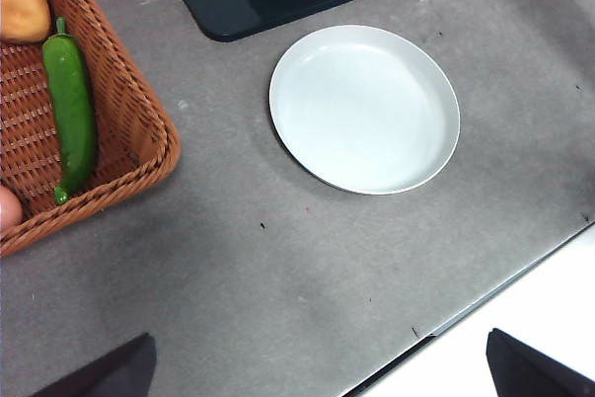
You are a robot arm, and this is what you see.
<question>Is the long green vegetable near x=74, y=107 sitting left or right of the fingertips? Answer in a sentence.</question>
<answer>To bring the tool in line with the long green vegetable near x=74, y=107, nudge it left.</answer>
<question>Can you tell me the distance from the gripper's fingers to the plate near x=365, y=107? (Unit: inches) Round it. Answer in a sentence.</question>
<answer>Measured from the fingertips, the plate near x=365, y=107 is 14 in away.</answer>
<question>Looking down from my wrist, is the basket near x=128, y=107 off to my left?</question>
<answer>yes</answer>
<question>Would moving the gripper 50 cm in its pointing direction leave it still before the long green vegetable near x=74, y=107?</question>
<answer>no</answer>
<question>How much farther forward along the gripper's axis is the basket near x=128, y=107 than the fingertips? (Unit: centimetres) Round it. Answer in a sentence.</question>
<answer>Along the tool axis, the basket near x=128, y=107 sits beyond the tool tip by 26 cm.</answer>
